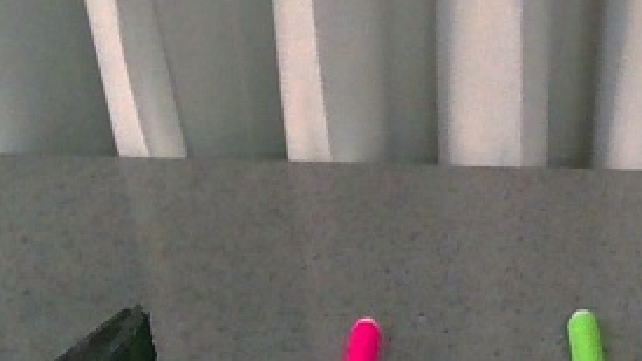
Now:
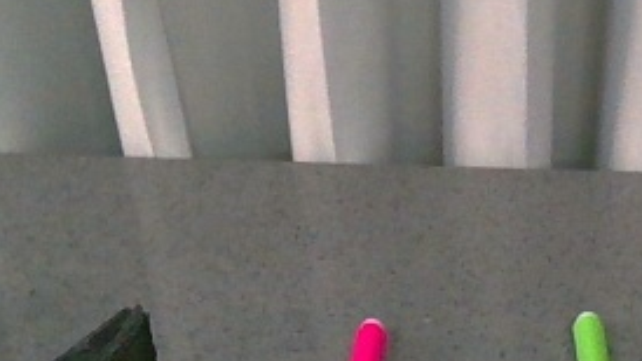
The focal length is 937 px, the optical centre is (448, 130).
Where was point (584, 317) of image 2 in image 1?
[579, 315]
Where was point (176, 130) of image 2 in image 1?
[171, 129]
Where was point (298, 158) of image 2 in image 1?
[294, 157]
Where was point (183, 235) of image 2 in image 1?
[179, 235]
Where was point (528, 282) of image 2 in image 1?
[523, 280]
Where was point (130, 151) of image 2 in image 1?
[124, 151]
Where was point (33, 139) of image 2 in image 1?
[29, 140]
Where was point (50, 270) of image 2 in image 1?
[45, 271]
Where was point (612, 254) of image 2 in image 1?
[608, 252]
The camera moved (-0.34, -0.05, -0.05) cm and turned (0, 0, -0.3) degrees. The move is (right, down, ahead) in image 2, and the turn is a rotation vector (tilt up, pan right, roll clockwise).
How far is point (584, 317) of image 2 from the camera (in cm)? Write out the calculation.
Match in image 1: (579, 315)
Lens distortion: small
Corrected for the turn = (579, 315) rotated by (0, 0, 0.3) degrees = (578, 316)
Parallax in x = 578 - 584 = -6 px, too small to triangulate
Estimated depth: about 49.3 cm
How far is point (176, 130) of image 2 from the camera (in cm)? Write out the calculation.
Match in image 1: (171, 129)
Lens distortion: small
Corrected for the turn = (171, 129) rotated by (0, 0, 0.3) degrees = (171, 128)
Parallax in x = 171 - 176 = -5 px, too small to triangulate
Estimated depth: about 67.5 cm
